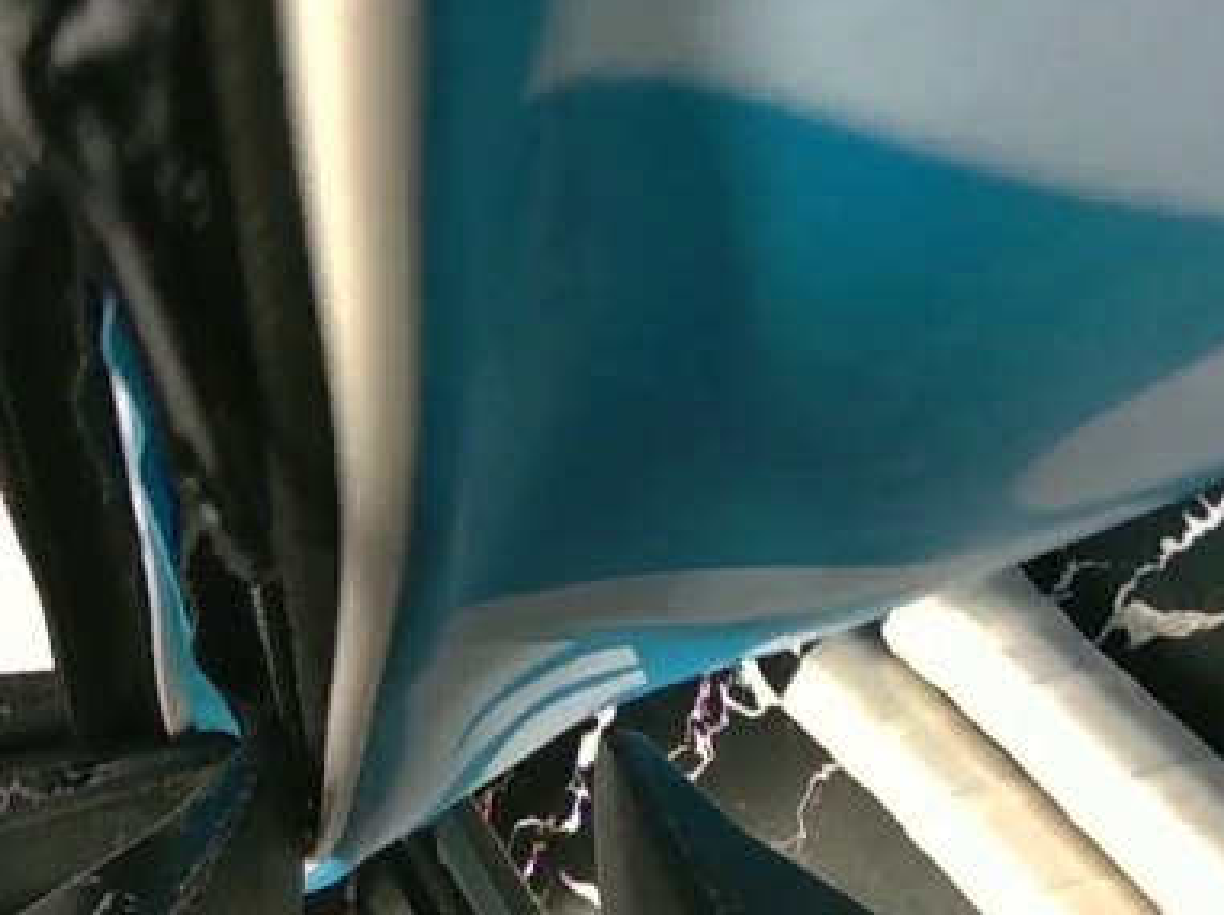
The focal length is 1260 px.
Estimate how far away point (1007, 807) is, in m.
0.249
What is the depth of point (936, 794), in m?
0.260
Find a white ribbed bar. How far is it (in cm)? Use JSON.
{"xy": [1215, 855], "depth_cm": 21.2}
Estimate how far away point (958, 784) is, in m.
0.256
